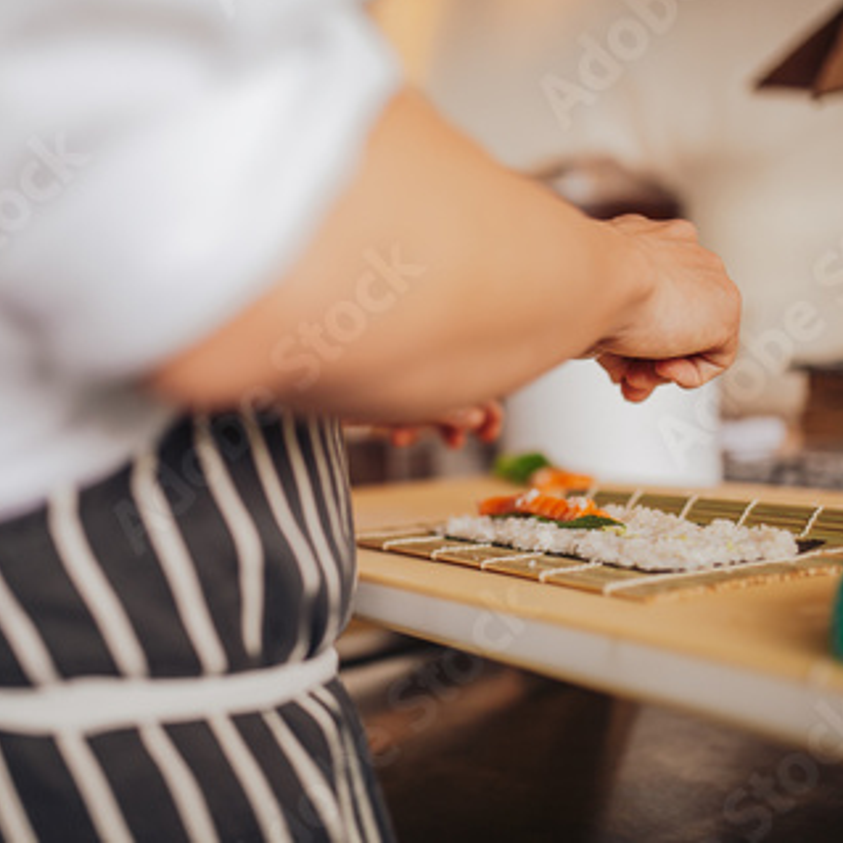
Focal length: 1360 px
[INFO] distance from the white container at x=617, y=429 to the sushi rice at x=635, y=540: 52 centimetres
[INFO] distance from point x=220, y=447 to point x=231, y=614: 6 centimetres
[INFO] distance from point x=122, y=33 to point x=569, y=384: 91 centimetres
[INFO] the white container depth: 125 centimetres
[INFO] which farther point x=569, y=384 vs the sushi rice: Point x=569, y=384
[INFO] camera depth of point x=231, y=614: 52 centimetres
